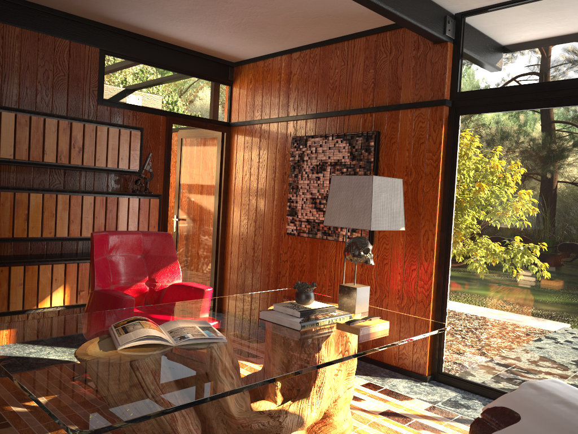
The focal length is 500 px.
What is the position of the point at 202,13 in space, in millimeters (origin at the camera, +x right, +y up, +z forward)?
(-647, 1526, 3764)

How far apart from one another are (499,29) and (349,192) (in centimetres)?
167

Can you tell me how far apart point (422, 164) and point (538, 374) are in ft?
5.07

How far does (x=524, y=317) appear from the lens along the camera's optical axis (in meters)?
3.14

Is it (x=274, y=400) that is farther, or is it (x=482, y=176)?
(x=482, y=176)

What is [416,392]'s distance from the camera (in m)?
3.31

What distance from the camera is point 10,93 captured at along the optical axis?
12.1 feet

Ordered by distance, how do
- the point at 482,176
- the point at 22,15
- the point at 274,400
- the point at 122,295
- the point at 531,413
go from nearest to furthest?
the point at 531,413 < the point at 274,400 < the point at 122,295 < the point at 482,176 < the point at 22,15

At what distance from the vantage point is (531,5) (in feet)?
10.3

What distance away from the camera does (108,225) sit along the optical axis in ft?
12.9

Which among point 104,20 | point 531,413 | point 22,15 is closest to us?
point 531,413

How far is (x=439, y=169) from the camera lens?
3475 mm

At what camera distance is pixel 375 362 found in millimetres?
3808

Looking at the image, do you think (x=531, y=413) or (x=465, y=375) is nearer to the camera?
(x=531, y=413)

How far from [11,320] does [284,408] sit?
99.4 inches

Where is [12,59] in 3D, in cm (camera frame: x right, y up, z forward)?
(-203, 116, 367)

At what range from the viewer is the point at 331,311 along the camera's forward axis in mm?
2473

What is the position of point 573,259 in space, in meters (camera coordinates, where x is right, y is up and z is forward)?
(1.68, -0.25, 2.95)

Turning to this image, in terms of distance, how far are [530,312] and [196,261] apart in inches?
132

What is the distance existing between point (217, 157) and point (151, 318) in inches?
120

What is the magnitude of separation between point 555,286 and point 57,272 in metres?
3.38

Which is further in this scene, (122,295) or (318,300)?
(318,300)

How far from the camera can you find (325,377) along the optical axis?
2.47 metres
